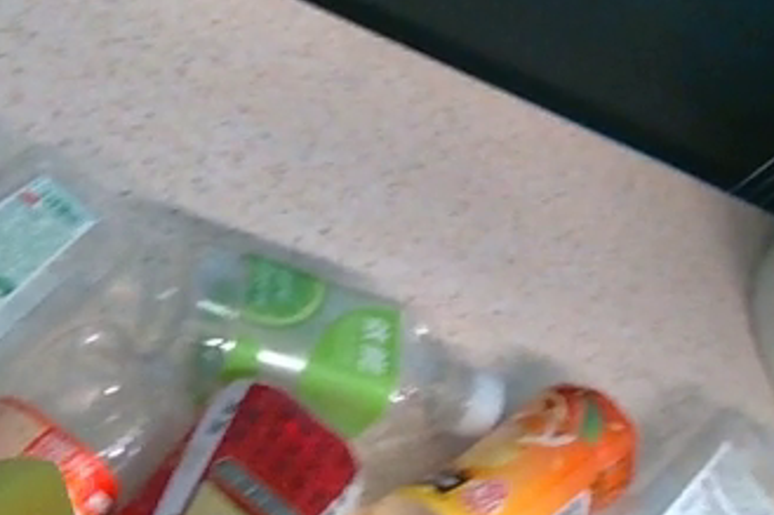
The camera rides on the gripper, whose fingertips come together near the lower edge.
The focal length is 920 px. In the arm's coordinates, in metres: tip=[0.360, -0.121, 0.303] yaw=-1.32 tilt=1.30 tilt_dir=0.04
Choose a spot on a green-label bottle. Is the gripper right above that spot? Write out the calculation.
Green-label bottle: pixel (314, 332)
Going straight down, the gripper lands: below the image
Error right in the image ~ 0.062 m
Error up in the image ~ 0.171 m
Image right, in the arm's axes = (cos(yaw), sin(yaw)) = (cos(-1.32), sin(-1.32)) = (0.248, -0.969)
Image up, in the arm's axes = (-sin(yaw), cos(yaw)) = (0.969, 0.248)
Move = error right * image right + error up * image up = 0.062 * (0.248, -0.969) + 0.171 * (0.969, 0.248) = (0.181, -0.018) m
Goal = tip + move = (0.360, -0.121) + (0.181, -0.018) = (0.541, -0.139) m
Distance to move = sqrt(0.181**2 + (-0.018)**2) = 0.182 m
Lined up (within 0.02 m)? 0.182 >= 0.02, so no
